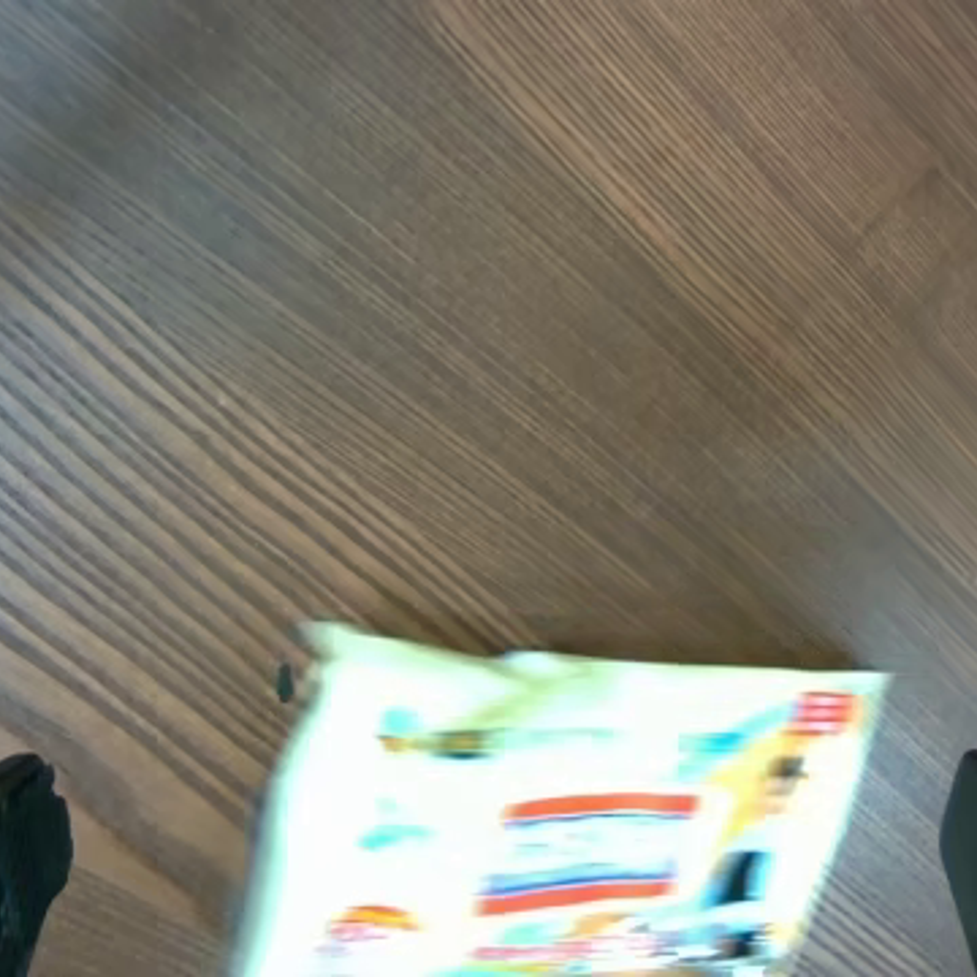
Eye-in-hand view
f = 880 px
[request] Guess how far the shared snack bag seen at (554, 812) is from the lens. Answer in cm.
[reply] 30.7 cm
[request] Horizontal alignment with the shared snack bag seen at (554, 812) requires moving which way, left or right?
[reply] right
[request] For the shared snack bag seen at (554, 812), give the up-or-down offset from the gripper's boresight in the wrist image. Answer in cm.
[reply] 16.4 cm down
